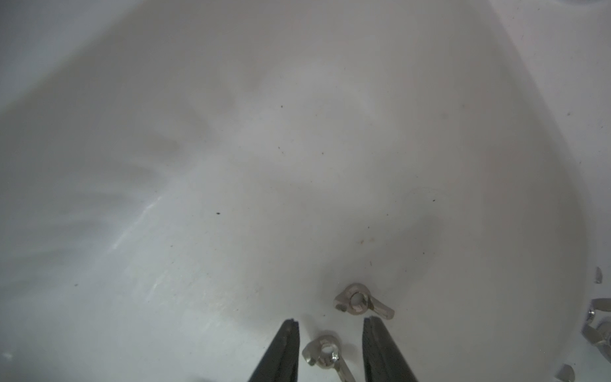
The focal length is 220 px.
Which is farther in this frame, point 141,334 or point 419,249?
point 419,249

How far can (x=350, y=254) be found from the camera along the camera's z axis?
12.1 cm

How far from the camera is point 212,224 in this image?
0.357 feet

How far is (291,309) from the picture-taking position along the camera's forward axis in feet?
0.378

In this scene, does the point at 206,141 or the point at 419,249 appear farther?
the point at 419,249

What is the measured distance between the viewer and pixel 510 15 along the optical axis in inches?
5.37

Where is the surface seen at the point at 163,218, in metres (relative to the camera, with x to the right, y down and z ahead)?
(-0.067, 0.012, 0.105)

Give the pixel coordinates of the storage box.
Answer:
(498, 164)

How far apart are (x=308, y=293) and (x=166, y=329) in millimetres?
71

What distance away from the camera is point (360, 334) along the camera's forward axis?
0.398 ft

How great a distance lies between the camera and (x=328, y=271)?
0.391 feet

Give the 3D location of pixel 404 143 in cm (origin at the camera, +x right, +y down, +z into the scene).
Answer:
(5.7, -2.5, 12.7)

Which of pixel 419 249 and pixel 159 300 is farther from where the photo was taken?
pixel 419 249

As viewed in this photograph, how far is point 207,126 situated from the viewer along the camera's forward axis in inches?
4.18

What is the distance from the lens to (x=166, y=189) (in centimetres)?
10.5

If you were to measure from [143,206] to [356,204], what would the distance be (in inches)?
4.15

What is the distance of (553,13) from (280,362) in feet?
0.761

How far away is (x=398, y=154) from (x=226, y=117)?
0.308ft
